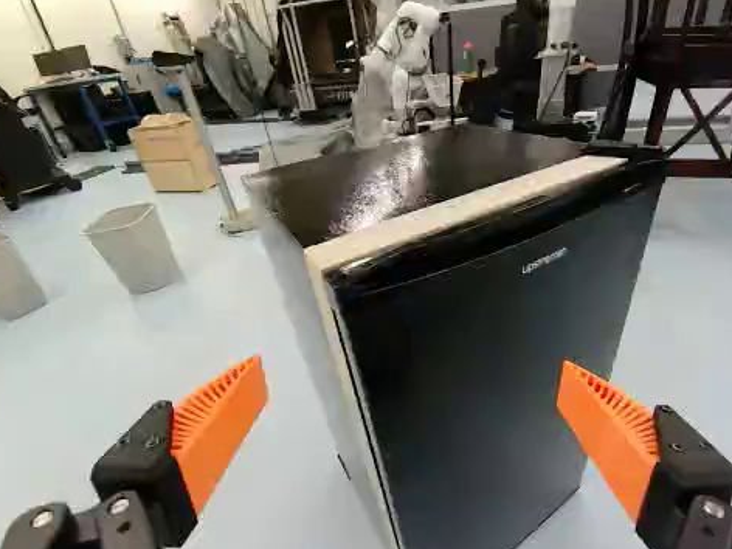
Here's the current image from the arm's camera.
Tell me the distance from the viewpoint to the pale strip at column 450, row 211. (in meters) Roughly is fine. About 0.38 m from the camera.
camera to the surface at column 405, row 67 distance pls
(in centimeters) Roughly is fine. 240 cm from the camera.
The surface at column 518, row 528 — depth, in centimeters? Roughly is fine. Close to 71 cm.
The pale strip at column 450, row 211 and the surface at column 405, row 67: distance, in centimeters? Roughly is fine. Close to 240 cm.
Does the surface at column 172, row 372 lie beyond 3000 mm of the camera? No
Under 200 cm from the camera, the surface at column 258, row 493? Yes
